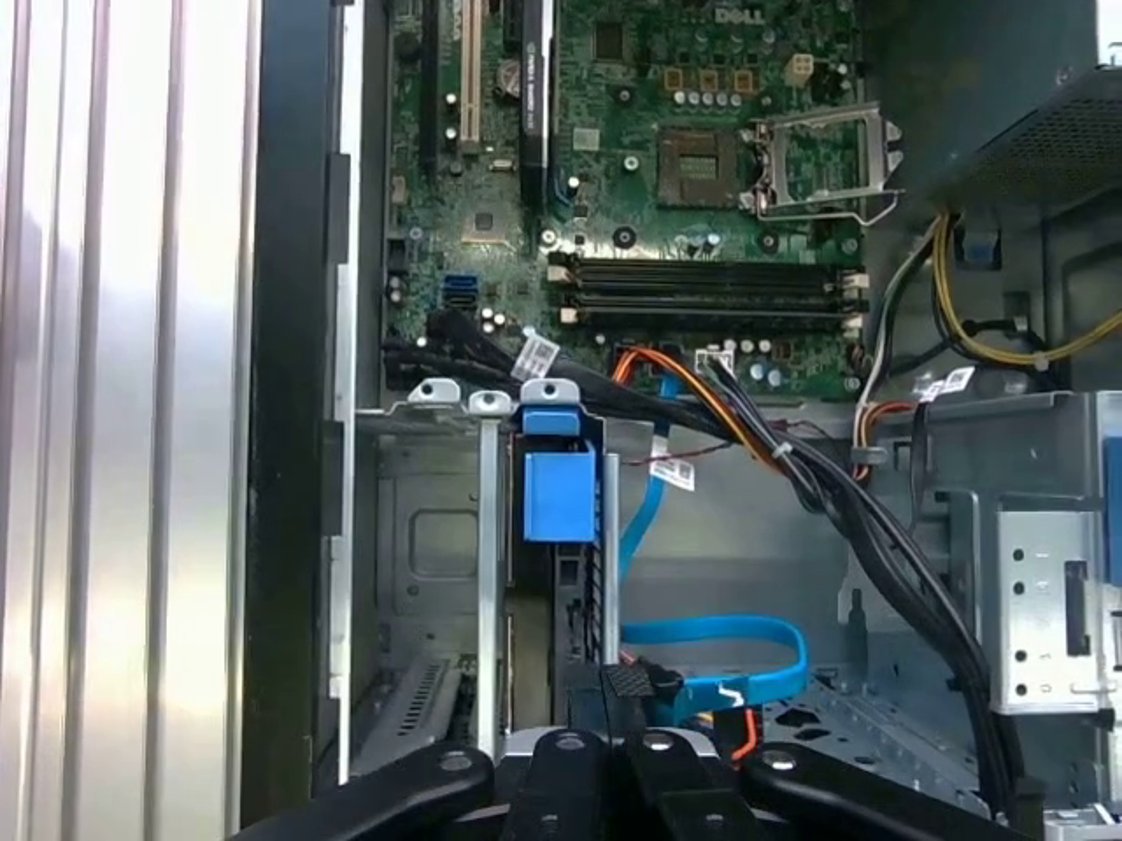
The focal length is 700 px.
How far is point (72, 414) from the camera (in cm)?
35.2
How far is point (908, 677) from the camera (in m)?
0.322
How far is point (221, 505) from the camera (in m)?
0.353
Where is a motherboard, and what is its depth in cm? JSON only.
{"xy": [586, 144], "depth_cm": 35.6}
